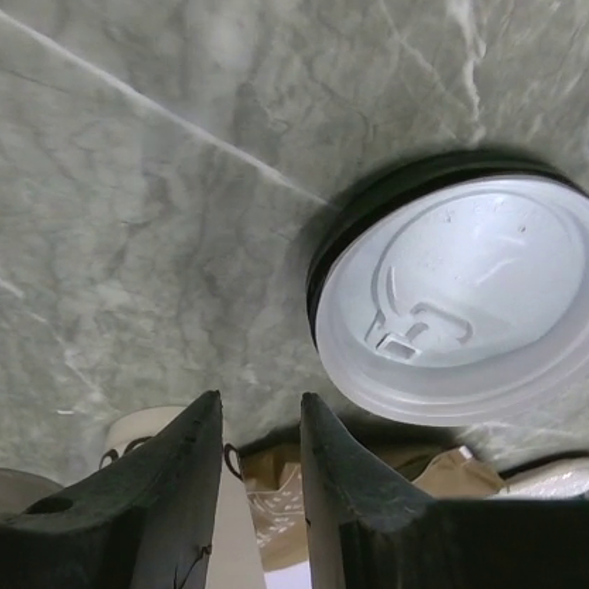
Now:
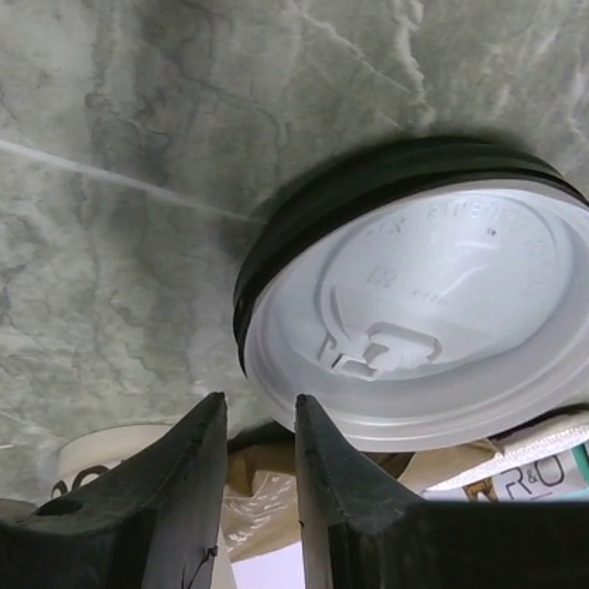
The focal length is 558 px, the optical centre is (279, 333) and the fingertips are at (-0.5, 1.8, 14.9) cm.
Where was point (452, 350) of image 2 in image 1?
[481, 336]
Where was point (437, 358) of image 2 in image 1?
[468, 341]
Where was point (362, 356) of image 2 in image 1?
[405, 335]
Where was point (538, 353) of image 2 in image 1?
[553, 346]
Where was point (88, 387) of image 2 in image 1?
[157, 356]
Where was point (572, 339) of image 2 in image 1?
[584, 332]
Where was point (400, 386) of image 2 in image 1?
[434, 371]
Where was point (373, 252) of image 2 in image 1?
[426, 238]
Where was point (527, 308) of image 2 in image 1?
[546, 303]
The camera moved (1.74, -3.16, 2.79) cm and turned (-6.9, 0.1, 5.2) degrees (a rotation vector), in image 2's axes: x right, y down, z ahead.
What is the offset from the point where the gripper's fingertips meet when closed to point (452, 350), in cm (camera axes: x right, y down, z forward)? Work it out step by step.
Same point in image 1: (481, 336)
Lens distortion: small
With the camera's turn undone = (481, 336) rotated by (6.9, -0.1, -5.2) degrees = (478, 250)
Disparity in y = 250 - 350 = -100 px
Pixels from centre = 250 - 333 = -83 px
Depth = (focal length * move down - pixels from centre * move ahead) / disparity = (558 * (-3.16) - (-83) * 2.79) / (-100) = (-1763.28 - (-231.57)) / (-100) = -1531.71 / (-100) = 15.3 cm
Right of the camera = (x - centre x) * depth / focal length = (452 - 279) * 15.3 / 558 = 4.7 cm
Down from the camera = (y - centre y) * depth / focal length = (350 - 333) * 15.3 / 558 = 0.5 cm
From the fingertips = (right, down, depth) - fingertips = (4.7, 0.5, 15.3) - (-0.5, 1.8, 14.9) = (5.2, -1.3, 0.4) cm
Between the fingers? no
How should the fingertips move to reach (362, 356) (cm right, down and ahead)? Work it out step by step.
Same point in image 1: (405, 335)
Lens distortion: small
With the camera's turn undone = (405, 335) rotated by (6.9, -0.1, -5.2) degrees = (402, 256)
Disparity in y = 256 - 356 = -100 px
Pixels from centre = 256 - 333 = -77 px
Depth = (focal length * move down - pixels from centre * move ahead) / disparity = (558 * (-3.16) - (-77) * 2.79) / (-100) = (-1763.28 - (-214.83)) / (-100) = -1548.45 / (-100) = 15.5 cm
Right of the camera = (x - centre x) * depth / focal length = (362 - 279) * 15.5 / 558 = 2.3 cm
Down from the camera = (y - centre y) * depth / focal length = (356 - 333) * 15.5 / 558 = 0.6 cm
From the fingertips = (right, down, depth) - fingertips = (2.3, 0.6, 15.5) - (-0.5, 1.8, 14.9) = (2.8, -1.2, 0.6) cm
Between the fingers? maybe
